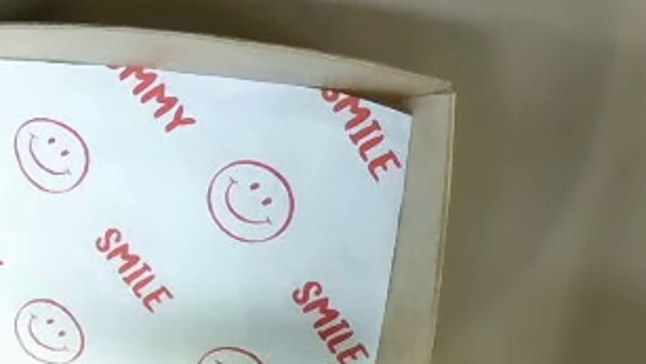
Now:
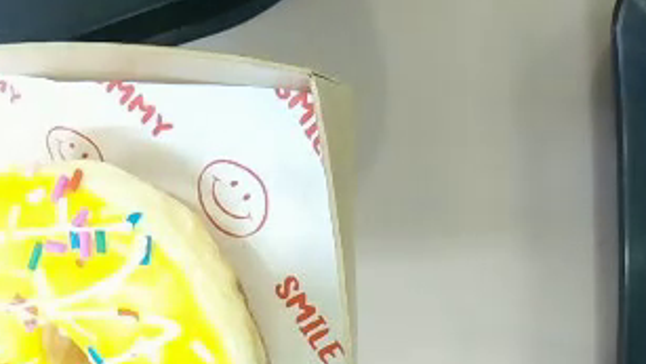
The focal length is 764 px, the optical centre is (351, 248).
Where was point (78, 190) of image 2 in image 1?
moved
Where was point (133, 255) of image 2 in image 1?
moved
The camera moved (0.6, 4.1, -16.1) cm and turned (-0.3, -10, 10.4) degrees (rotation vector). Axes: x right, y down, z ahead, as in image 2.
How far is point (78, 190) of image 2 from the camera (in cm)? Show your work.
Match in image 1: it moved, so can't triangulate
Estimated depth ≈ 14.6 cm
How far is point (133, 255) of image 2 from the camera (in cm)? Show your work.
Match in image 1: it moved, so can't triangulate
Estimated depth ≈ 14.6 cm
